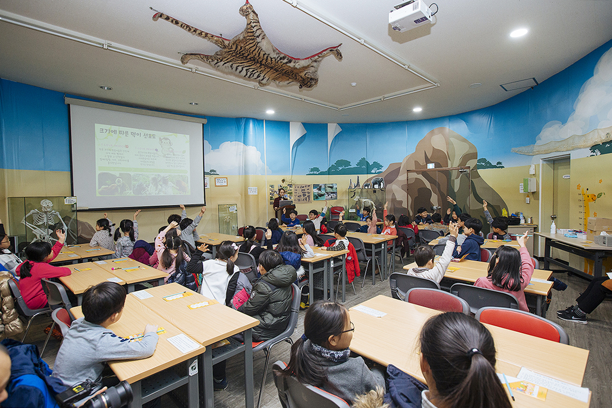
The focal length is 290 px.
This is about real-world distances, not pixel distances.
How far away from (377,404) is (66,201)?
6.91 m

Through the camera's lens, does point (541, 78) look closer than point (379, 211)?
Yes

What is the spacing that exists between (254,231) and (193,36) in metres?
2.92

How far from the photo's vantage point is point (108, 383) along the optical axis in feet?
5.70

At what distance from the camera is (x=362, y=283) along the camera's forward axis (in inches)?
204

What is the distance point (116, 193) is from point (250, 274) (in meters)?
4.63

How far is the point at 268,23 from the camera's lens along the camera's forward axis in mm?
3752

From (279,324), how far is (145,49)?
4.43m

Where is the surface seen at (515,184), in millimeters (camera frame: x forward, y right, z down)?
(7242, 5249, -500)

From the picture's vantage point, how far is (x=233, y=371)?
110 inches

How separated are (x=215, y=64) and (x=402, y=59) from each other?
313cm

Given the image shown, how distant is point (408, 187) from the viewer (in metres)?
9.41

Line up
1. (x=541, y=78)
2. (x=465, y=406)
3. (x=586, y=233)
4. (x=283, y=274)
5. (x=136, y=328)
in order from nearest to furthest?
(x=465, y=406)
(x=136, y=328)
(x=283, y=274)
(x=586, y=233)
(x=541, y=78)

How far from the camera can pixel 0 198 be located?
17.5ft

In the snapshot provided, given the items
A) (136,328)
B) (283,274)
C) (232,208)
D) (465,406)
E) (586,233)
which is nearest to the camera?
(465,406)

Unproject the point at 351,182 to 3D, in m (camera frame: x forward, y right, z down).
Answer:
(9.91, 1.56, -0.72)

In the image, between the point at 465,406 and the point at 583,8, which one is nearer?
the point at 465,406

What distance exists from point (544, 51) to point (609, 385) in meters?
4.83

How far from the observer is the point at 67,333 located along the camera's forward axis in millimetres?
1635

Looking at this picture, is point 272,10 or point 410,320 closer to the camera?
point 410,320

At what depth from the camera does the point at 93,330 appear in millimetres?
1626

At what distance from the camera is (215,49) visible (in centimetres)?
440

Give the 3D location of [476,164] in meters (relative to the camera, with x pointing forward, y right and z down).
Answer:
(8.16, 4.82, -1.12)
